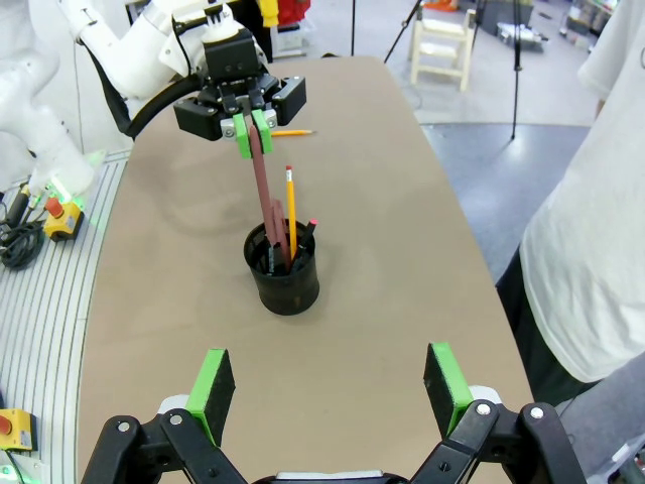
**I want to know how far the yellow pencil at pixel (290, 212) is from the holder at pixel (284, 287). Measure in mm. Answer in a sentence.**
It comes to 86 mm.

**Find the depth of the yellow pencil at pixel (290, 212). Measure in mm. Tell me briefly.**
416 mm, roughly.

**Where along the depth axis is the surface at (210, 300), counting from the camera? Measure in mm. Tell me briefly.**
Maybe 485 mm.

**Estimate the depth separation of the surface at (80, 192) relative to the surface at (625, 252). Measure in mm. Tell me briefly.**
Just about 429 mm.

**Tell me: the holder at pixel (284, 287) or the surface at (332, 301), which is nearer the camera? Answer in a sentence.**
The holder at pixel (284, 287) is closer.

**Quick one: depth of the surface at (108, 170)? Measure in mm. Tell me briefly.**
855 mm, roughly.

